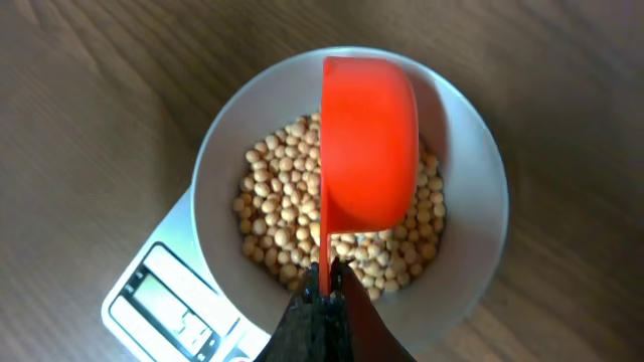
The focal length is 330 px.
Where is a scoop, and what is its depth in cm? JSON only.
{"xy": [367, 111], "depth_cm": 9.4}
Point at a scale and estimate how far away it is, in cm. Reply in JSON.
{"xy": [168, 315], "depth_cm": 18.8}
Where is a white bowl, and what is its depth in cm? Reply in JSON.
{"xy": [280, 96], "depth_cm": 15.1}
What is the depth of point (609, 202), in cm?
19.4
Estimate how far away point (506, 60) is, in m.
0.215
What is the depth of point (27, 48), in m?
0.251
